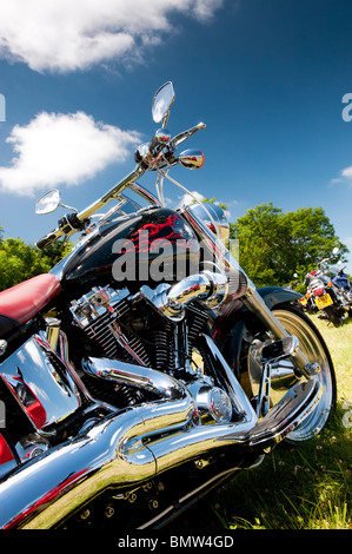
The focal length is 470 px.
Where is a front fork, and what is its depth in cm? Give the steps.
Pixel: (248, 292)
Opposite edges: (184, 206), (311, 377)
Apparent size = √((311 − 184)² + (377 − 206)²) = 213 px
Actual size ≈ 77.1 cm
Distance = focal length × actual size ÷ apparent size = 470 × 77.1 ÷ 213 = 170.1 cm
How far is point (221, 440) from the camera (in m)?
1.29
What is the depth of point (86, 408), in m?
1.20
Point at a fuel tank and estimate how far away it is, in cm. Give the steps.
Pixel: (132, 252)
Opposite edges: (52, 270), (197, 238)
Apparent size = √((197 − 52)² + (270 − 238)²) = 148 px
Actual size ≈ 43.3 cm
Distance = focal length × actual size ÷ apparent size = 470 × 43.3 ÷ 148 = 137.5 cm
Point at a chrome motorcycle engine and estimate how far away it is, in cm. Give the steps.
Pixel: (146, 349)
Opposite edges: (71, 303), (231, 406)
Apparent size = √((231 − 71)² + (406 − 303)²) = 190 px
Actual size ≈ 55.9 cm
Distance = focal length × actual size ÷ apparent size = 470 × 55.9 ÷ 190 = 138.3 cm
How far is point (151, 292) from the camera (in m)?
1.35
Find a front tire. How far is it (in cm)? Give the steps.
Pixel: (313, 355)
Opposite edges: (285, 305), (316, 434)
Apparent size = √((316 − 285)² + (434 − 305)²) = 133 px
Actual size ≈ 57.5 cm
Distance = focal length × actual size ÷ apparent size = 470 × 57.5 ÷ 133 = 203.2 cm
